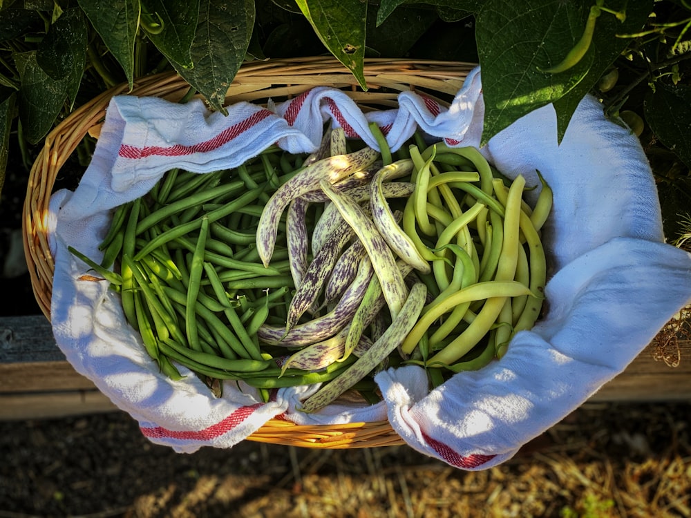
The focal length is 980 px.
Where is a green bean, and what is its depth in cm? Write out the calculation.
Location: (499, 278)
Opposite edges: (452, 362), (524, 179)
Size in pixels = sqrt((524 - 452)^2 + (362 - 179)^2) = 197 px
True size ≈ 16.0 cm
Depth = focal length * true size / size in pixels = 980 * 16.0 / 197 = 79.6 cm
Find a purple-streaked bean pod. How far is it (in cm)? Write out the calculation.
Location: (372, 248)
Opposite edges: (325, 180), (403, 303)
Size in pixels = sqrt((403 - 325)^2 + (303 - 180)^2) = 146 px
True size ≈ 11.8 cm
Depth = focal length * true size / size in pixels = 980 * 11.8 / 146 = 79.2 cm
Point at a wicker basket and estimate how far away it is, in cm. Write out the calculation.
Location: (253, 92)
Opposite edges: (29, 257), (471, 68)
Size in pixels = sqrt((471 - 29)^2 + (257 - 68)^2) = 481 px
True size ≈ 39.3 cm
Depth = focal length * true size / size in pixels = 980 * 39.3 / 481 = 80.1 cm
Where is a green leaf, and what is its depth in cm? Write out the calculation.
Location: (65, 50)
Opposite edges: (68, 9), (70, 101)
Size in pixels = sqrt((70 - 68)^2 + (101 - 9)^2) = 92 px
True size ≈ 6.9 cm
Depth = focal length * true size / size in pixels = 980 * 6.9 / 92 = 73.5 cm
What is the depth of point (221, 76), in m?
0.700
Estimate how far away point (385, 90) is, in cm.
85.8
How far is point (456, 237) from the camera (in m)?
0.812
